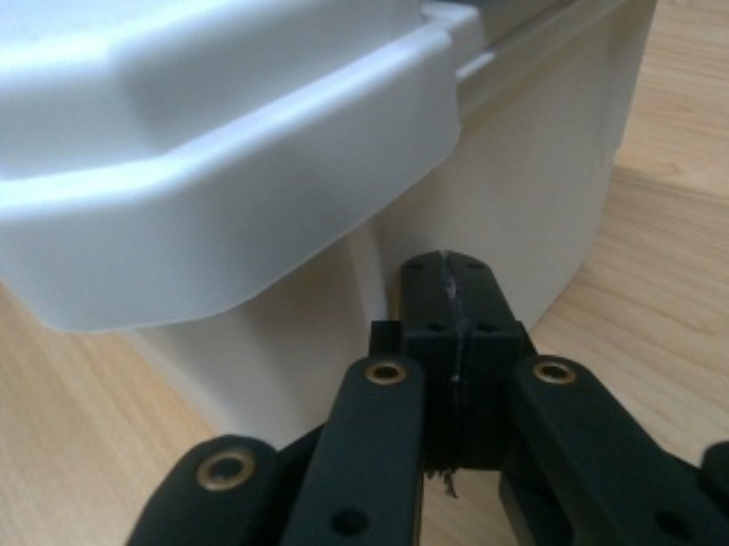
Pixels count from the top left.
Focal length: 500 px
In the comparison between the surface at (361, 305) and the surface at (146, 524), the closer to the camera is the surface at (146, 524).
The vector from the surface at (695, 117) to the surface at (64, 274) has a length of 12.8in.
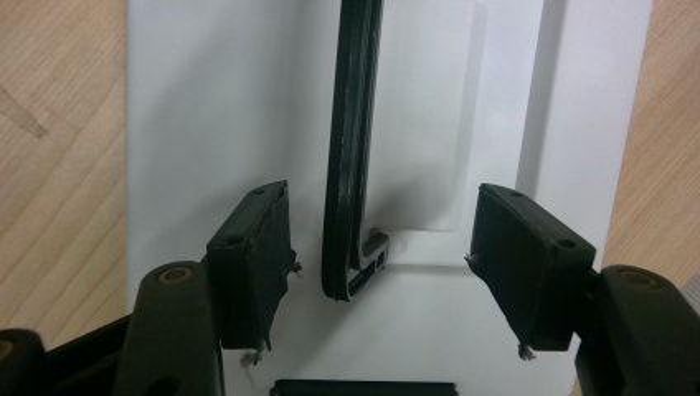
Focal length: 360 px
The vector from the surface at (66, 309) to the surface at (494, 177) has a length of 7.2in.
